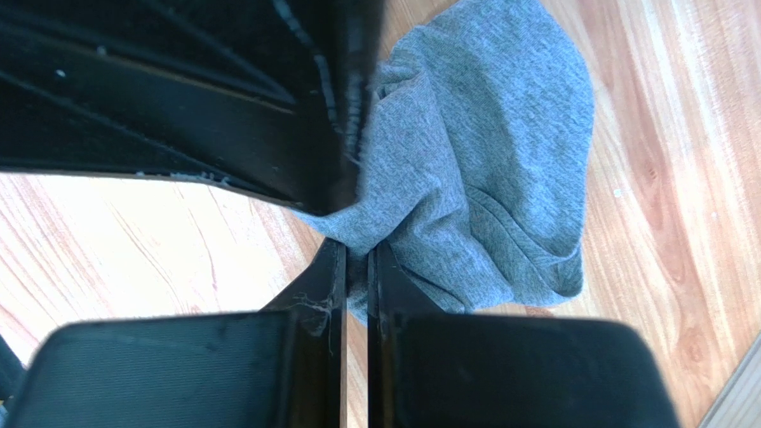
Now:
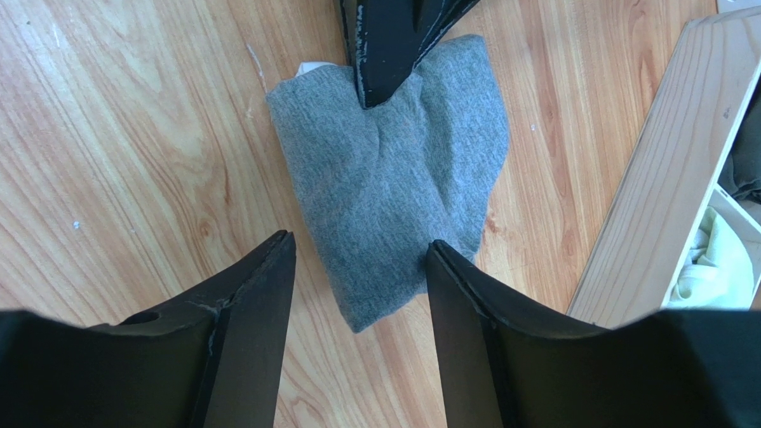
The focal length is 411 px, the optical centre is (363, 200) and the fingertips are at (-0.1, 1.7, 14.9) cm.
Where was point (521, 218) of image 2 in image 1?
[598, 309]
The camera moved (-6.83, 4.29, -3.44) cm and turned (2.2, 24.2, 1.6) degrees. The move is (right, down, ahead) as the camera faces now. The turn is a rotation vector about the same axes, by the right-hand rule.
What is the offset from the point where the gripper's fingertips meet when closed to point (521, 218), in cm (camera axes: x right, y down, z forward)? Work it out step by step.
In image 1: (598, 309)
Lens distortion: small
With the camera's turn undone = (598, 309) rotated by (-2.2, -24.2, -1.6) degrees = (407, 307)
Parallax in x = 407 - 521 = -114 px
Pixels from centre = 407 - 363 = 44 px
Depth = (focal length * move right - pixels from centre * move ahead) / parallax = (411 * (-6.83) - 44 * (-3.44)) / (-114) = (-2807.13 - (-151.36)) / (-114) = -2655.77 / (-114) = 23.3 cm
Right of the camera = (x - centre x) * depth / focal length = (521 - 363) * 23.3 / 411 = 9.0 cm
Down from the camera = (y - centre y) * depth / focal length = (218 - 200) * 23.3 / 411 = 1.0 cm
From the fingertips = (right, down, depth) - fingertips = (9.0, 1.0, 23.3) - (-0.1, 1.7, 14.9) = (9.1, -0.7, 8.4) cm
Would closing now pinch that exact spot? no
